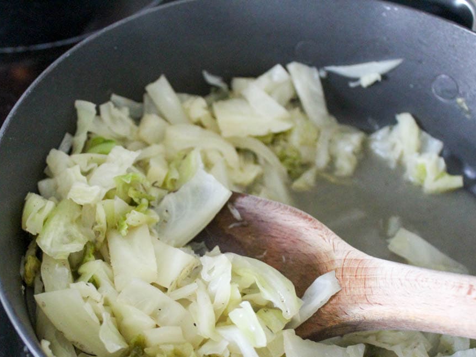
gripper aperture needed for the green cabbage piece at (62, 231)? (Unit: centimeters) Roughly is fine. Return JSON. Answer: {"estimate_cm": 3}
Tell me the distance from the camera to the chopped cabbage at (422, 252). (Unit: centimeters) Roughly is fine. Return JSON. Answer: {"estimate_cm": 48}
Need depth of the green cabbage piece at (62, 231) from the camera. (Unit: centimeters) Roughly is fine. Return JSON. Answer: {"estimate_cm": 42}
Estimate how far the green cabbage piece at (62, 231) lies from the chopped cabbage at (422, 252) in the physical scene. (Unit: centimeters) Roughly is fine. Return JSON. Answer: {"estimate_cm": 18}
